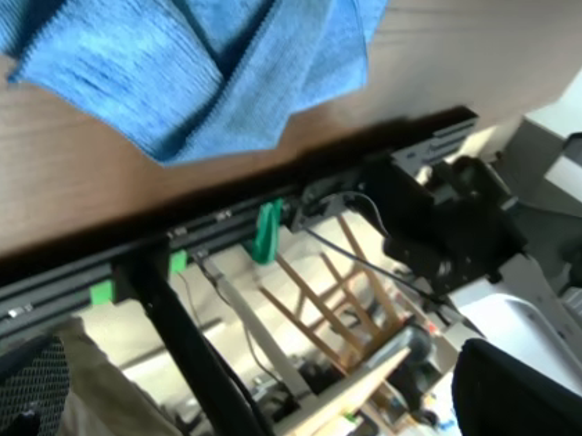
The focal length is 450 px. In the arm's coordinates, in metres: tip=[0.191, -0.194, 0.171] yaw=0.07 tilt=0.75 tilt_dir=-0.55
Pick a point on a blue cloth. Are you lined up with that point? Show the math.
Blue cloth: pixel (191, 42)
Where the gripper would land if it went straight down: (5, 27)
Gap right in the picture ≈ 0.081 m
Gap up in the picture ≈ -0.030 m
Picture right, in the arm's axes = (cos(yaw), sin(yaw)) = (cos(0.07), sin(0.07)) = (0.998, 0.070)
Picture up, in the arm's axes = (-sin(yaw), cos(yaw)) = (-0.070, 0.998)
Move = gap right × picture right + gap up × picture up = 0.081 × (0.998, 0.070) + (-0.030) × (-0.070, 0.998) = (0.083, -0.024) m
New position = tip + move = (0.191, -0.194) + (0.083, -0.024) = (0.274, -0.218) m
Length of the move = √(0.083² + (-0.024)²) = 0.086 m
Lined up (within 0.02 m)? 0.086 ≥ 0.02, so no
